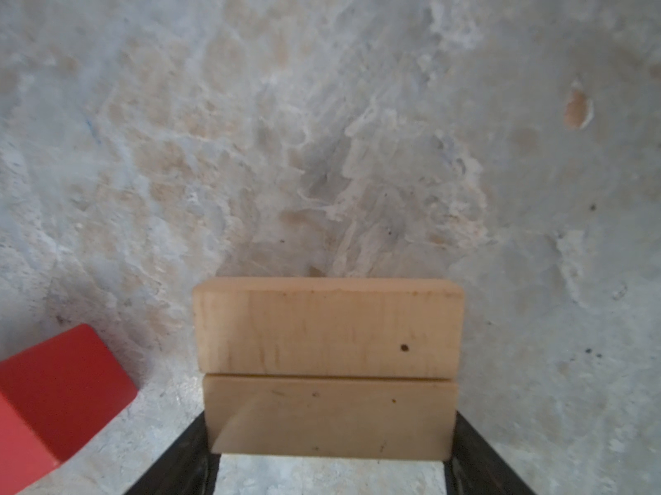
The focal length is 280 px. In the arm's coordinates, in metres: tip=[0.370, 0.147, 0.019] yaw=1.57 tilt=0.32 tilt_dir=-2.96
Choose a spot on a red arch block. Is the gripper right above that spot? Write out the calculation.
Red arch block: at (31, 409)
Where the gripper would land: (326, 426)
Gap right in the image ≈ -0.074 m
Gap up in the image ≈ 0.020 m
Image right, in the arm's axes = (cos(yaw), sin(yaw)) = (cos(1.57), sin(1.57)) = (0.001, 1.000)
Image up, in the arm's axes = (-sin(yaw), cos(yaw)) = (-1.000, 0.001)
Move = gap right × image right + gap up × image up = -0.074 × (0.001, 1.000) + 0.020 × (-1.000, 0.001) = (-0.020, -0.074) m
New position = tip + move = (0.370, 0.147) + (-0.020, -0.074) = (0.350, 0.073) m
Length of the move = √((-0.020)² + (-0.074)²) = 0.077 m
Lined up (within 0.02 m)? 0.077 ≥ 0.02, so no
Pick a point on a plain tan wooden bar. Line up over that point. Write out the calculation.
Plain tan wooden bar: at (312, 327)
Where the gripper would land: (326, 426)
Gap right in the image ≈ -0.003 m
Gap up in the image ≈ 0.037 m
Image right, in the arm's axes = (cos(yaw), sin(yaw)) = (cos(1.57), sin(1.57)) = (0.001, 1.000)
Image up, in the arm's axes = (-sin(yaw), cos(yaw)) = (-1.000, 0.001)
Move = gap right × image right + gap up × image up = -0.003 × (0.001, 1.000) + 0.037 × (-1.000, 0.001) = (-0.037, -0.003) m
New position = tip + move = (0.370, 0.147) + (-0.037, -0.003) = (0.333, 0.144) m
Length of the move = √((-0.037)² + (-0.003)²) = 0.037 m
Lined up already (within 0.02 m)? 0.037 ≥ 0.02, so no
